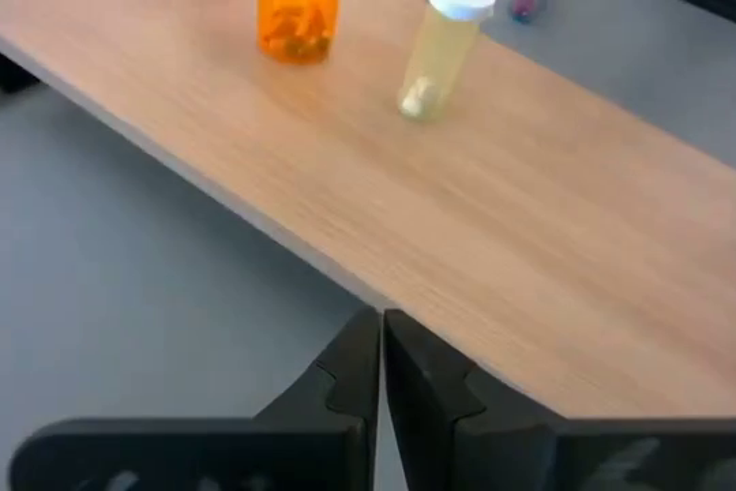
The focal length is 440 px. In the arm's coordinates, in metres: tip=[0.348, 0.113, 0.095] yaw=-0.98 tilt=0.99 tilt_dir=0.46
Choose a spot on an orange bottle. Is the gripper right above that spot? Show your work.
Orange bottle: pixel (297, 21)
Going straight down, the gripper lands at: (346, 386)
Offset right in the picture ≈ -0.030 m
Offset up in the picture ≈ 0.161 m
Picture right, in the arm's axes = (cos(yaw), sin(yaw)) = (cos(-0.98), sin(-0.98)) = (0.557, -0.830)
Picture up, in the arm's axes = (-sin(yaw), cos(yaw)) = (0.830, 0.557)
Move = offset right · picture right + offset up · picture up = -0.030 · (0.557, -0.830) + 0.161 · (0.830, 0.557) = (0.117, 0.115) m
Goal = tip + move = (0.348, 0.113) + (0.117, 0.115) = (0.465, 0.228) m
Length of the move = √(0.117² + 0.115²) = 0.164 m
Lined up (within 0.02 m)? 0.164 ≥ 0.02, so no
